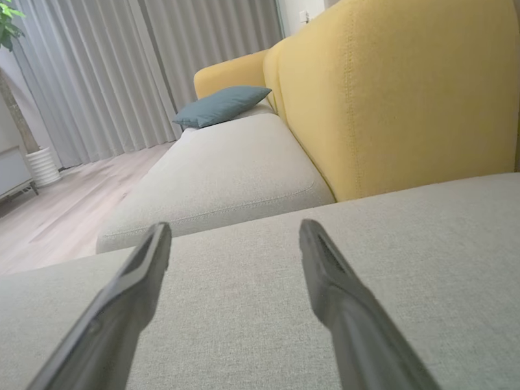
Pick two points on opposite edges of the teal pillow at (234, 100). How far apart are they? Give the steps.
Physical size ≈ 52.7 cm
Edge pixels: (180, 124), (265, 87)
Size in the image = √((265 − 180)² + (124 − 87)²) = 93 px
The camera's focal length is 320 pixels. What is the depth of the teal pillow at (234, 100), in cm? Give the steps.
Distance = focal length × physical size ÷ size in the image = 320 × 52.7 ÷ 93 = 181.3 cm
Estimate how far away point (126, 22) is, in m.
3.441
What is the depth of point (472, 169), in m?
0.559
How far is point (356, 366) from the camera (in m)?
0.066
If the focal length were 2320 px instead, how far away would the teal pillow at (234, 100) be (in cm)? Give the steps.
Distance = focal length × physical size ÷ size in the image = 2320 × 52.7 ÷ 93 = 1314.7 cm
